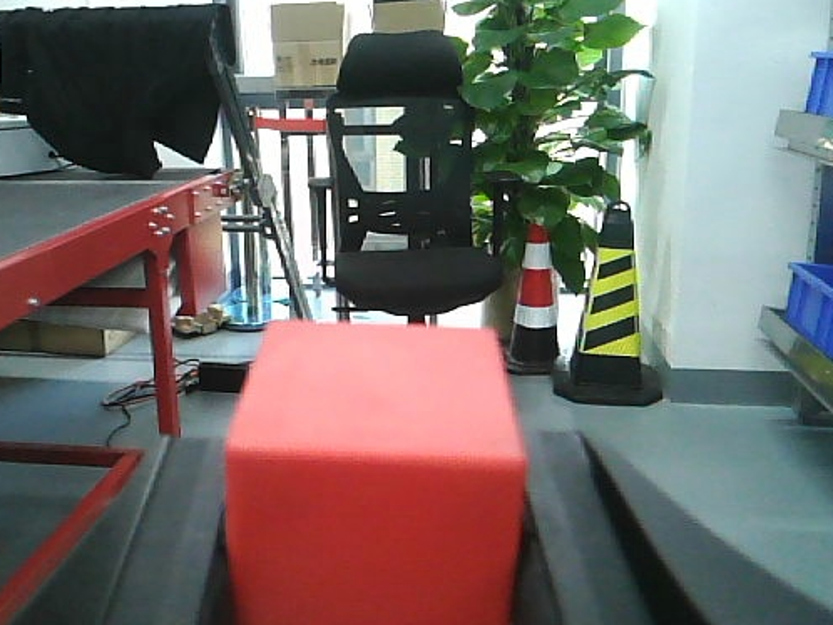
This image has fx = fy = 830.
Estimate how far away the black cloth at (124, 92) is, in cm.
229.8
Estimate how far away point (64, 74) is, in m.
2.20
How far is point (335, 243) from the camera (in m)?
2.93
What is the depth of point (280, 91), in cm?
317.7
